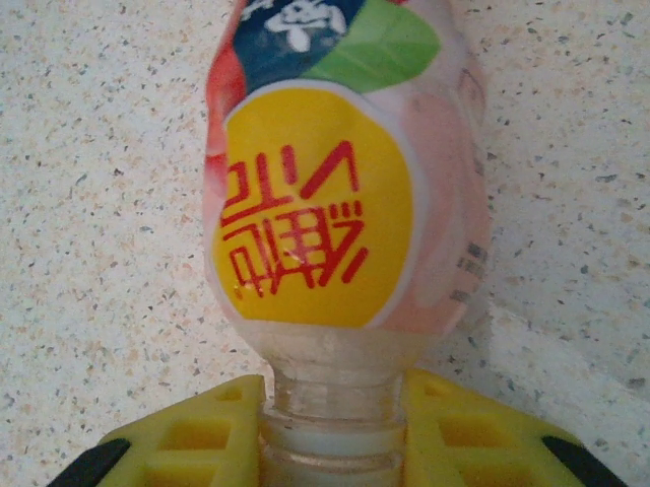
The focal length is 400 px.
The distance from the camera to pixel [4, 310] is 16 centimeters.
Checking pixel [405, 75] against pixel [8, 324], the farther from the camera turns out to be pixel [8, 324].
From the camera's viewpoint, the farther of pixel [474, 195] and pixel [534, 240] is pixel [534, 240].
